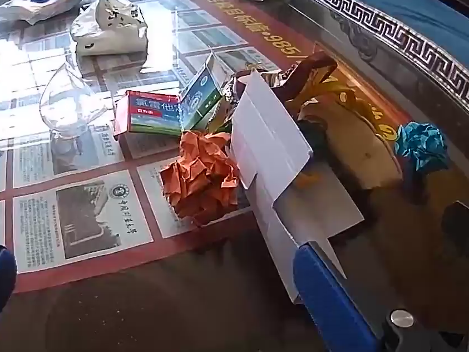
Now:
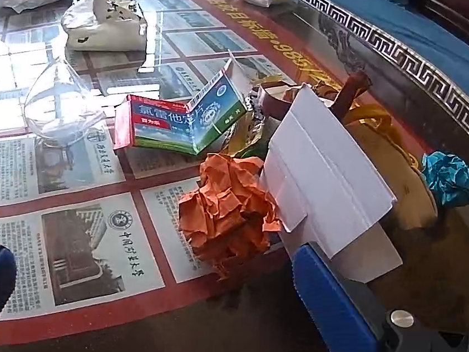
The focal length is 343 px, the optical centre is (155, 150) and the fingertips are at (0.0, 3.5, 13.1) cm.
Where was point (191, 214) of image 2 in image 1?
[169, 179]
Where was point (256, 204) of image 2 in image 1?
[219, 168]
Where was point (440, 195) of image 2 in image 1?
[414, 161]
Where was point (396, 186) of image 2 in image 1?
[355, 152]
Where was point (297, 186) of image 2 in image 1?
[250, 152]
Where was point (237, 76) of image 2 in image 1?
[216, 67]
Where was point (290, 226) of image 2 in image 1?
[246, 184]
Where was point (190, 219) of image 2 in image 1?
[169, 183]
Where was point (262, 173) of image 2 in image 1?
[230, 145]
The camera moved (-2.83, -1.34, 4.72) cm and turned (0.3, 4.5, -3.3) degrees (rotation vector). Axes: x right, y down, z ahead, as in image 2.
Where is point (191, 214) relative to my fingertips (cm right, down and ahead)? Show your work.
In image 1: (169, 179)
Lens distortion: small
Corrected for the turn = (169, 179) rotated by (-0.3, -4.5, 3.3) degrees = (140, 181)
Shift in x = 140 - 191 = -51 px
Pixels from centre = 140 - 155 = -15 px
Depth = (focal length · move right - pixels from centre · move ahead) / shift = (343 · (-2.83) - (-15) · 4.72) / (-51) = (-970.69 - (-70.8)) / (-51) = -899.89 / (-51) = 17.6 cm
Right of the camera = (x - centre x) · depth / focal length = (191 - 155) · 17.6 / 343 = 1.8 cm
Down from the camera = (y - centre y) · depth / focal length = (214 - 150) · 17.6 / 343 = 3.3 cm
From the fingertips = (right, down, depth) - fingertips = (1.8, 3.3, 17.6) - (0.0, 3.5, 13.1) = (1.8, -0.2, 4.5) cm
Is that point where the fingertips would close? no
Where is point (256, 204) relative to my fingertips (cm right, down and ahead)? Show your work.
In image 1: (219, 168)
Lens distortion: small
Corrected for the turn = (219, 168) rotated by (-0.3, -4.5, 3.3) degrees = (190, 172)
Shift in x = 190 - 256 = -66 px
Pixels from centre = 190 - 155 = 35 px
Depth = (focal length · move right - pixels from centre · move ahead) / shift = (343 · (-2.83) - 35 · 4.72) / (-66) = (-970.69 - 165.2) / (-66) = -1135.89 / (-66) = 17.2 cm
Right of the camera ≈ 5.3 cm
Down from the camera ≈ 2.8 cm
From the fingertips = (right, down, depth) - fingertips = (5.3, 2.8, 17.2) - (0.0, 3.5, 13.1) = (5.3, -0.7, 4.1) cm
Is that point where the fingertips would close? no
